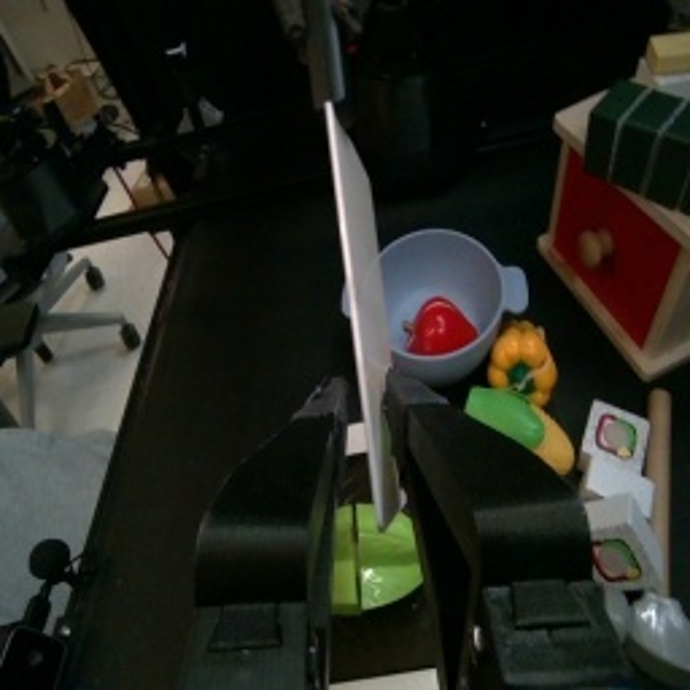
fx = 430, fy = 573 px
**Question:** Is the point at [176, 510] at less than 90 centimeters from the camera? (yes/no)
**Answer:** Yes

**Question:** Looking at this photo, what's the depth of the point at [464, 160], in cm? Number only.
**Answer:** 56.4

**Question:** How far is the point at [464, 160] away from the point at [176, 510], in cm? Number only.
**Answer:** 46.7

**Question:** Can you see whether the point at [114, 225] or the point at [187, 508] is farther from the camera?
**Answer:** point at [114, 225]

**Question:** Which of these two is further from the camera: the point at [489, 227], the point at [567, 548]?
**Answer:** point at [489, 227]

